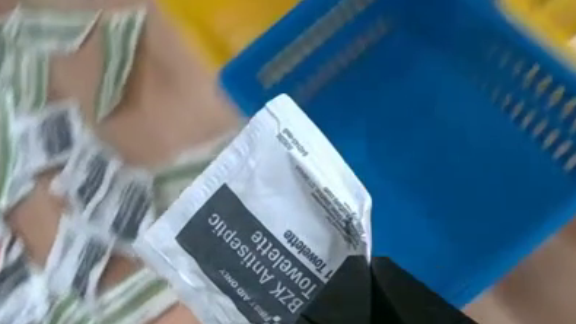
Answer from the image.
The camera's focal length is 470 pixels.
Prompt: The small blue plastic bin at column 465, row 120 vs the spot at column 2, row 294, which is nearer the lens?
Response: small blue plastic bin at column 465, row 120

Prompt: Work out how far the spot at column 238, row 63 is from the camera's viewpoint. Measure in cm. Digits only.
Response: 23.2

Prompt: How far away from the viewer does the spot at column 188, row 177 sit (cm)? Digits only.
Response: 28.8

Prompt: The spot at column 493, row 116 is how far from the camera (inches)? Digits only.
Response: 9.2

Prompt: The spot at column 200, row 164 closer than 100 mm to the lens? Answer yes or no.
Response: No

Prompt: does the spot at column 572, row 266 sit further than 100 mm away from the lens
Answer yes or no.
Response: Yes

